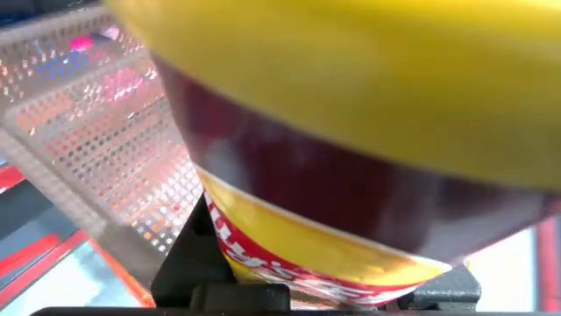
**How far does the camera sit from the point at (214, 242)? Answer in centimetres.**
8.3 centimetres

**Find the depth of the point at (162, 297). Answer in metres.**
0.075 metres

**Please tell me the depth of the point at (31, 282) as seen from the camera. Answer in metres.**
0.802 metres

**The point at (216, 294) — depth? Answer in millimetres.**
69 millimetres

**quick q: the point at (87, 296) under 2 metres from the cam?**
yes

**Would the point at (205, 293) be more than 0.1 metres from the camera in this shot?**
no

